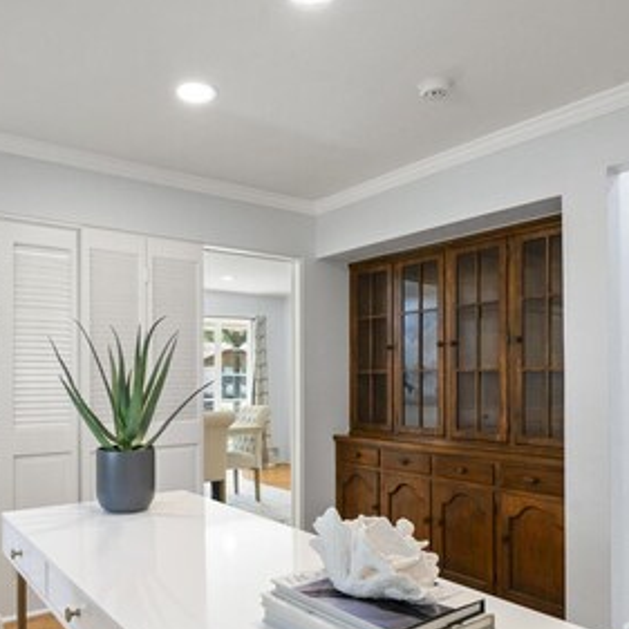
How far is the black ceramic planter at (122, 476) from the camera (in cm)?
198.2
